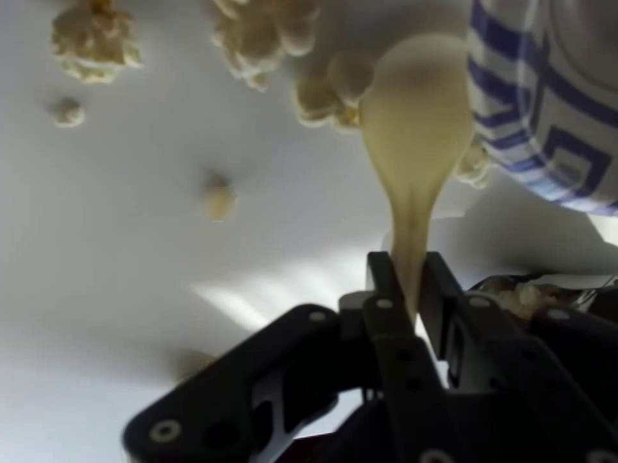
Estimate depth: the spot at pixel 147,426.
About 8.4 cm from the camera.
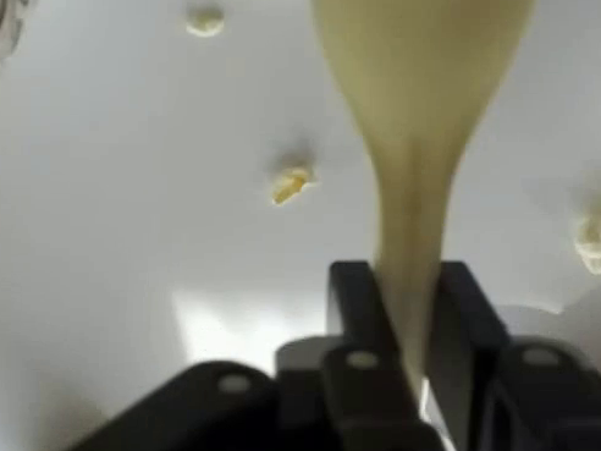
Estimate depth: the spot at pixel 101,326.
About 32.2 cm from the camera.
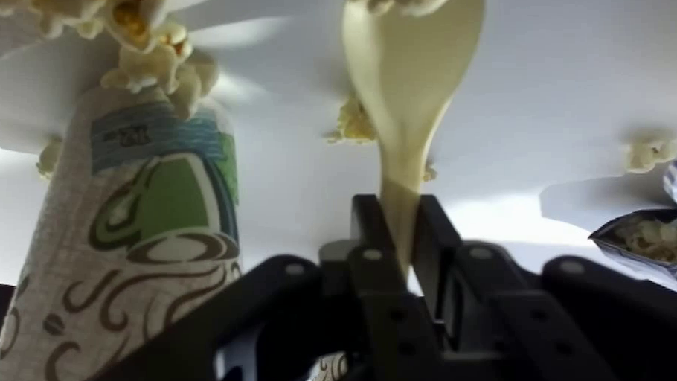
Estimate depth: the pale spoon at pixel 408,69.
About 14.6 cm from the camera.
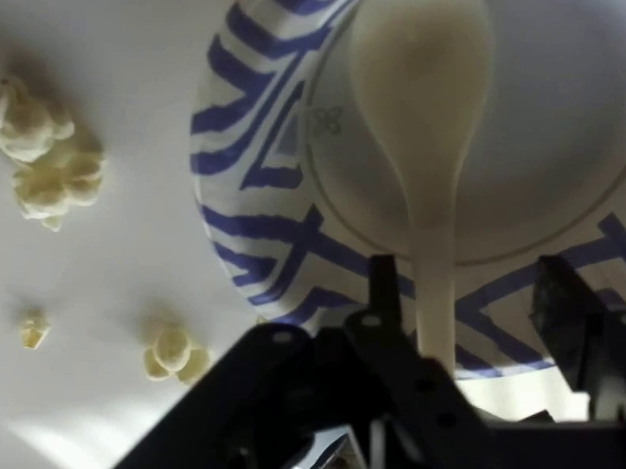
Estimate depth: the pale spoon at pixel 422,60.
About 14.3 cm from the camera.
